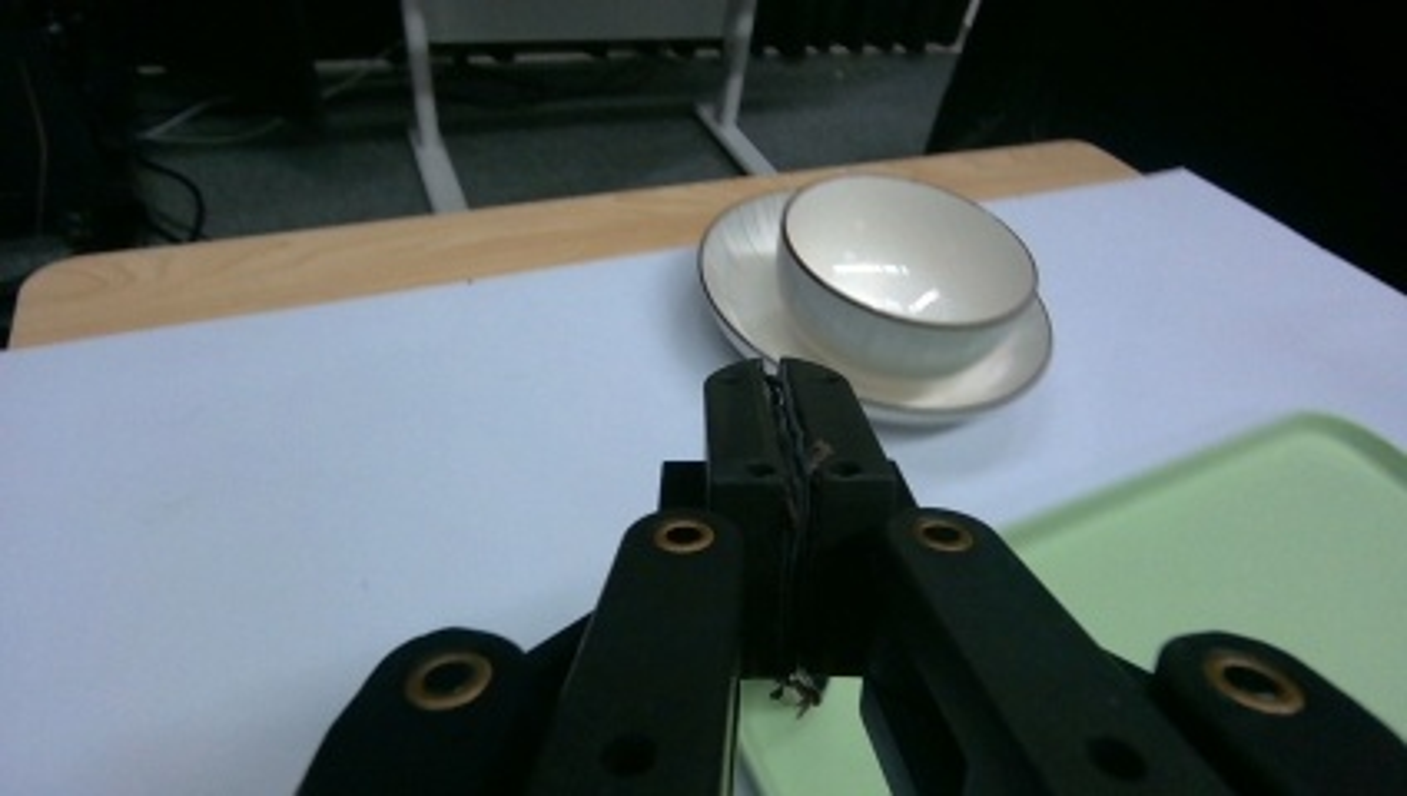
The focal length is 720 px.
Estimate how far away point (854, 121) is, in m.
2.108
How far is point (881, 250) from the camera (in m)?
0.361
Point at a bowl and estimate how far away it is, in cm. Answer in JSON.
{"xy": [907, 270], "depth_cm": 36.2}
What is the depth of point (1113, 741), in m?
0.050
